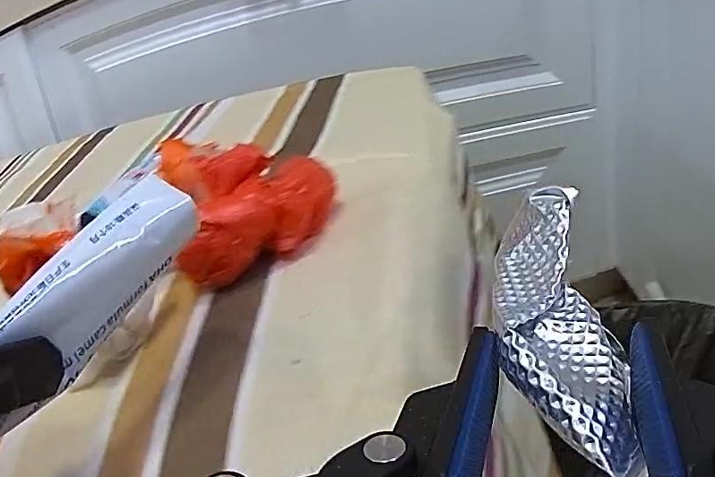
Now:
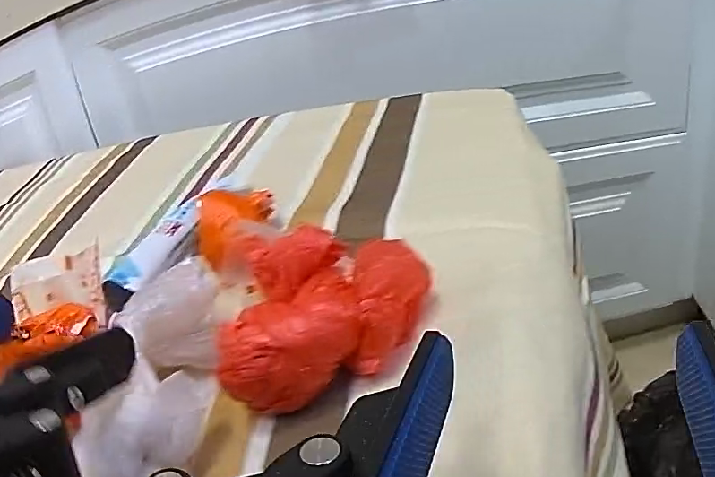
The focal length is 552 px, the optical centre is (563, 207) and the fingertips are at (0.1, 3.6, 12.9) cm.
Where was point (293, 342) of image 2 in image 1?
[228, 220]
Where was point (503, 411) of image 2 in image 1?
[383, 282]
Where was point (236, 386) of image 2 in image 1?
[184, 258]
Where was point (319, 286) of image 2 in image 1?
[250, 184]
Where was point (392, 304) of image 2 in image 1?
[305, 196]
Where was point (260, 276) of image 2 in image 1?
[206, 180]
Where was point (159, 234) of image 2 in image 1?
[125, 179]
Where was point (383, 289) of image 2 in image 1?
[298, 184]
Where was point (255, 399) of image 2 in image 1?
[198, 270]
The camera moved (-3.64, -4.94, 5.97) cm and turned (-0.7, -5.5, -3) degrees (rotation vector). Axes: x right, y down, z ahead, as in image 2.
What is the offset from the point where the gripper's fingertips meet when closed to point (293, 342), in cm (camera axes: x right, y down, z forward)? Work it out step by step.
In image 1: (228, 220)
Lens distortion: too large to triangulate
Estimated depth ≈ 16.4 cm
Right of the camera ≈ -9.0 cm
Down from the camera ≈ 4.5 cm
Offset = (right, down, depth) - fingertips = (-9.0, 4.5, 16.4) - (0.1, 3.6, 12.9) = (-9.1, 0.9, 3.5) cm
Between the fingers? no
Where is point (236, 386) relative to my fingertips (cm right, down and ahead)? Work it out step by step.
In image 1: (184, 258)
Lens distortion: too large to triangulate
Estimated depth ≈ 15.5 cm
Right of the camera ≈ -11.0 cm
Down from the camera ≈ 6.0 cm
Offset = (right, down, depth) - fingertips = (-11.0, 6.0, 15.5) - (0.1, 3.6, 12.9) = (-11.1, 2.4, 2.6) cm
Between the fingers? no
